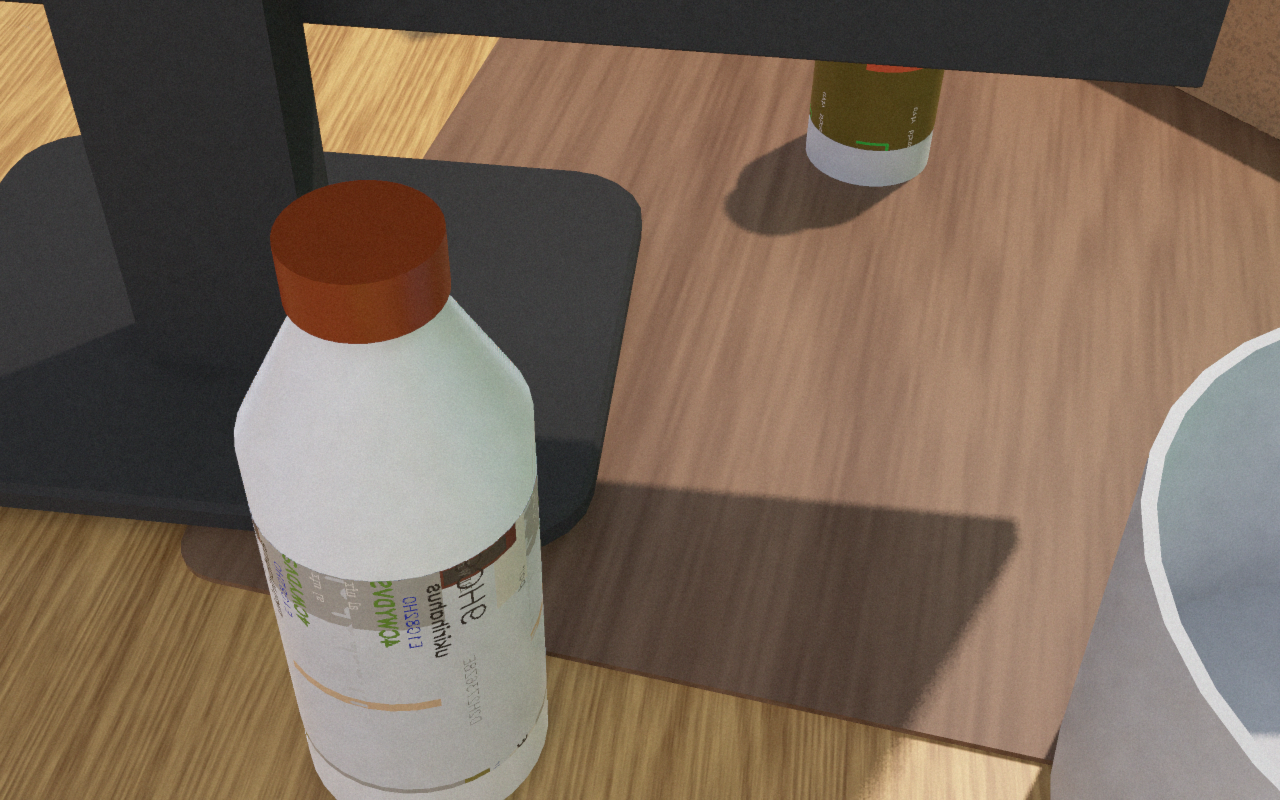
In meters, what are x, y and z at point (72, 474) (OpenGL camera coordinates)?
(-0.155, -0.020, -0.397)

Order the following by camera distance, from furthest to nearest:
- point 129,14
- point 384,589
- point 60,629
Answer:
point 60,629
point 129,14
point 384,589

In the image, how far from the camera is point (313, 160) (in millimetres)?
395

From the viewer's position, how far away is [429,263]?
0.247 metres

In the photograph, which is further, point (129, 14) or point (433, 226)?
point (129, 14)

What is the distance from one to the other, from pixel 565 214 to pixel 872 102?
111 millimetres

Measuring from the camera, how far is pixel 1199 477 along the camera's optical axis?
0.335 m

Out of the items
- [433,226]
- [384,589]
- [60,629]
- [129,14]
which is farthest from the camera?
[60,629]

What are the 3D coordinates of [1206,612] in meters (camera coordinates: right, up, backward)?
(0.146, -0.055, -0.377)

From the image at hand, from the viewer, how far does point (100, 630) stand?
0.374 m

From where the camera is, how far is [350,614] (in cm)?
28.0

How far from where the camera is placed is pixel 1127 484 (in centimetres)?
41.5

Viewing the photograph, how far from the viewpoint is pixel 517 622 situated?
303 millimetres

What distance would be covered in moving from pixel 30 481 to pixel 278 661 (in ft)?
0.296

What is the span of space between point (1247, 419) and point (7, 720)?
0.302m

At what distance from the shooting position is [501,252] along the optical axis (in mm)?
472

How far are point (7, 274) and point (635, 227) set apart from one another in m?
0.200

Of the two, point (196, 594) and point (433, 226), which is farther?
point (196, 594)

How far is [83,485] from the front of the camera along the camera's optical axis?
395 mm

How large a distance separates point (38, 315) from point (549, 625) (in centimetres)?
19.4

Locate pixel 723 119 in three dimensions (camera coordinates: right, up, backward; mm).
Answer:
(31, 106, -549)

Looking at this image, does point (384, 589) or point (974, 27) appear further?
point (974, 27)

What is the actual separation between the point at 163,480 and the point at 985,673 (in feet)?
0.733
